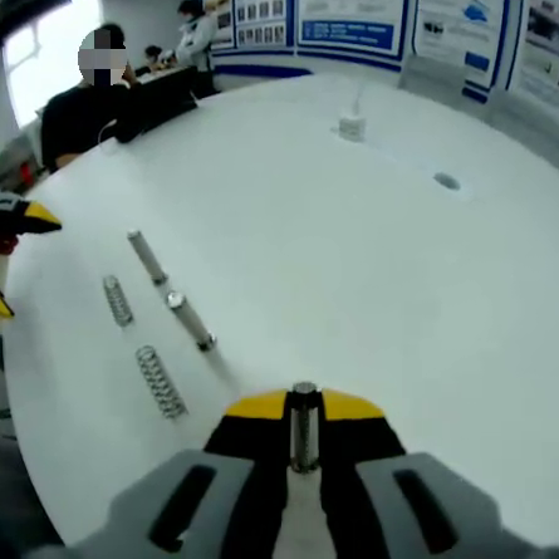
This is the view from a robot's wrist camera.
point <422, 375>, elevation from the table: 0 centimetres
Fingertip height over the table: 3 centimetres
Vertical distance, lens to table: 17 centimetres
